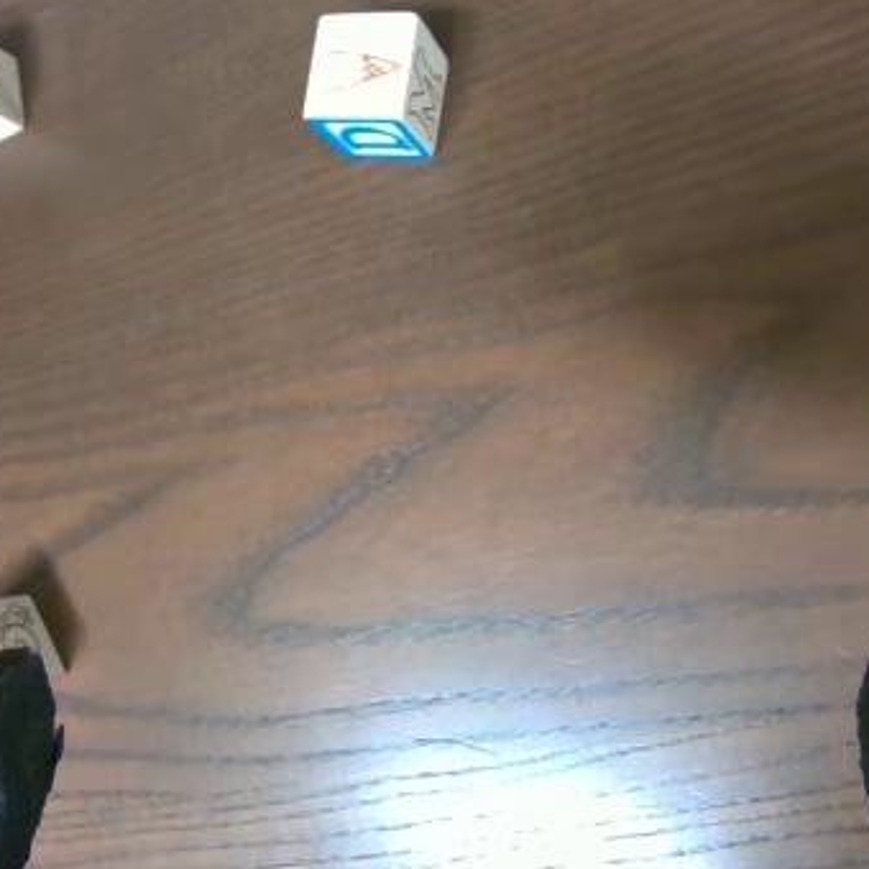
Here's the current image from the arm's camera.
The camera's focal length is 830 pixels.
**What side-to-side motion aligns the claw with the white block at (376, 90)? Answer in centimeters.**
1.9 centimeters to the left

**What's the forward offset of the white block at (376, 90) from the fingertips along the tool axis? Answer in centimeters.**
16.7 centimeters

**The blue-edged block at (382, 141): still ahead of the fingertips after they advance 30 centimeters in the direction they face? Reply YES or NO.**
NO

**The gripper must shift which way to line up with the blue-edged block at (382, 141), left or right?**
left

